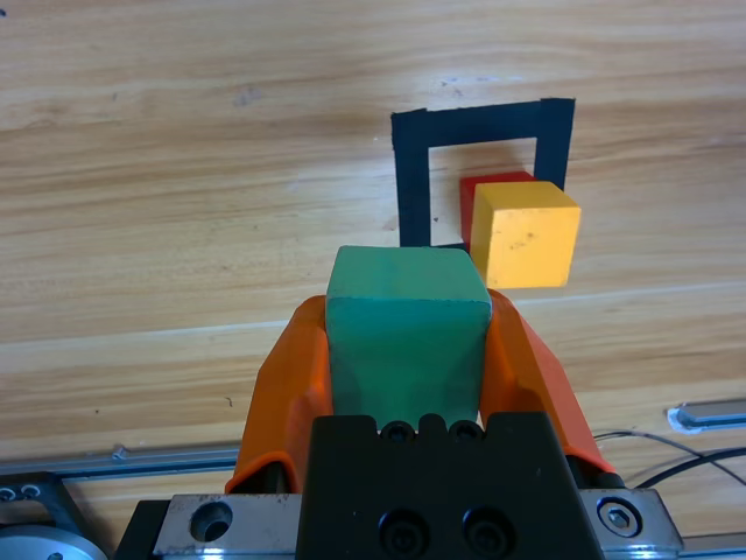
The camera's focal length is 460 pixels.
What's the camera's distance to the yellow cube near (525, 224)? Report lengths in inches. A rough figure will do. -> 8 in
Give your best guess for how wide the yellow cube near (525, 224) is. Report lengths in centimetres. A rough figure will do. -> 5 cm
